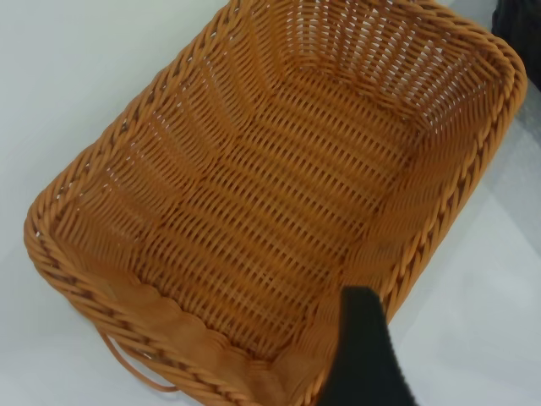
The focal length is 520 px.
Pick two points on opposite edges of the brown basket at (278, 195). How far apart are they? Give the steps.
Physical size ≈ 24.4 cm
Edge pixels: (167, 67), (408, 290)
Size in the image = √((408 - 167)² + (290 - 67)²) = 328 px
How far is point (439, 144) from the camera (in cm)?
40.8
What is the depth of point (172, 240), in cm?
42.9
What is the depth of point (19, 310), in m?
0.409
